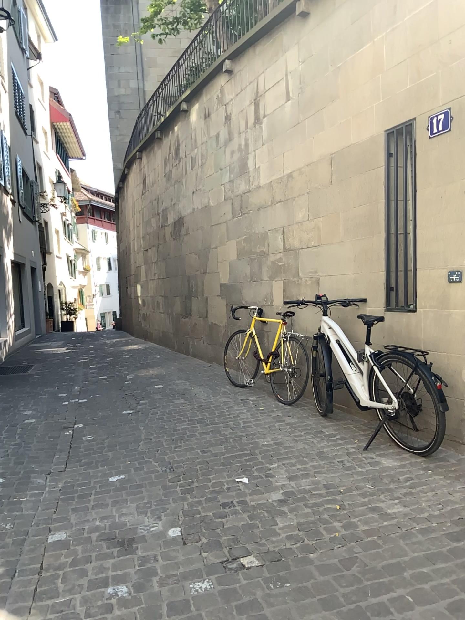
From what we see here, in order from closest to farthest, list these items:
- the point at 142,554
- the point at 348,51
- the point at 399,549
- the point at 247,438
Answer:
the point at 399,549, the point at 142,554, the point at 247,438, the point at 348,51

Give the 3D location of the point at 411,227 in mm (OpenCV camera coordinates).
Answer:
(1345, -607, 3906)

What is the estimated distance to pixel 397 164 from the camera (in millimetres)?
4059

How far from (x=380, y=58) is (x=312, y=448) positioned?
308 cm

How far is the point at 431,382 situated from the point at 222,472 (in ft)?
4.90

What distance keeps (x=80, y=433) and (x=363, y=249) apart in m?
2.95

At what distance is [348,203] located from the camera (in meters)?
4.55

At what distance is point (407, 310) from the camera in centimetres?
394

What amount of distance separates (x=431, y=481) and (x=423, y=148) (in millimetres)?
2285

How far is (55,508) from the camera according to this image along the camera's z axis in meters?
3.10

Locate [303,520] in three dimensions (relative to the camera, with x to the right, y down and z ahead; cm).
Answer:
(36, 111, 270)

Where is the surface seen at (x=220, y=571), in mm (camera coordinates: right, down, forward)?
(-58, 1172, 2303)

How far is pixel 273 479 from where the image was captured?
3.28 meters

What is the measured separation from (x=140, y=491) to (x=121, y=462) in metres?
0.59

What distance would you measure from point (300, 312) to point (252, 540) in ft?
8.83

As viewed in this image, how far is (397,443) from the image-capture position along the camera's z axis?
3588 mm

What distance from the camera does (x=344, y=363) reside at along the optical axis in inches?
163

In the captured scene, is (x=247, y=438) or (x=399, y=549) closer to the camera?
(x=399, y=549)

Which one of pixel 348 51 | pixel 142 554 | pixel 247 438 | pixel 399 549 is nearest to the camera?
pixel 399 549

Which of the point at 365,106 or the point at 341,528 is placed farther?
the point at 365,106

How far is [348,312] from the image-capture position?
4.56 meters

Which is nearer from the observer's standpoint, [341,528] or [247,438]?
[341,528]

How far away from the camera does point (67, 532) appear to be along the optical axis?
2.79 meters
